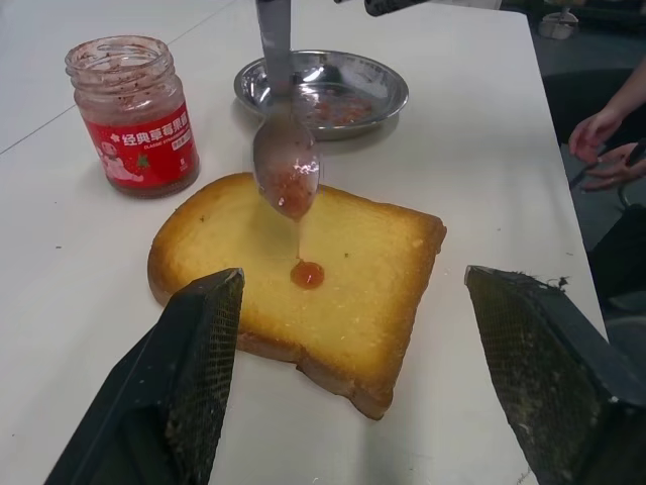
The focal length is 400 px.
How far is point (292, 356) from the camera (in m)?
0.166
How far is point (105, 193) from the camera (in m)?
0.251
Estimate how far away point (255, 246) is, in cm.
19.7
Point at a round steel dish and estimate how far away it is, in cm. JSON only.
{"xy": [320, 93], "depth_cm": 34.5}
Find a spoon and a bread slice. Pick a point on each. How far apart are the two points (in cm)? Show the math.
Spoon: at (285, 162), depth ≈ 15.2 cm
Bread slice: at (353, 313), depth ≈ 17.0 cm
Gap across the image ≈ 6.7 cm
Depth gap = 17.0 − 15.2 = 1.8 cm
Straight-line distance = √(gap across the image² + depth gap²) = √(6.7² + 1.8²) = 6.9 cm
